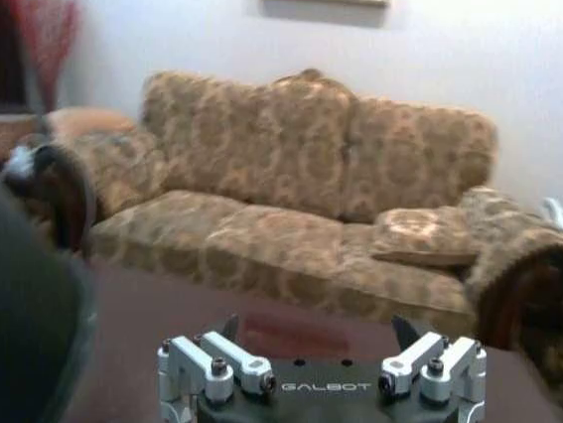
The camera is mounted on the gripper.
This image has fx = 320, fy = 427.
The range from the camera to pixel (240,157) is 1.92 metres.
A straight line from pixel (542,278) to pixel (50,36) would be 2.98 metres long.
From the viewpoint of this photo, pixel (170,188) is 1.99 metres away.
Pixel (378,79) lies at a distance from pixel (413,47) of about 0.24 metres.
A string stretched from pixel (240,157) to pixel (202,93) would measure 0.38 metres.
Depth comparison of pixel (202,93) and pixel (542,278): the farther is pixel (202,93).
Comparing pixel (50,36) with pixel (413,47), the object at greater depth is pixel (50,36).
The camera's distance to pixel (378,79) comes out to 1.99 metres.
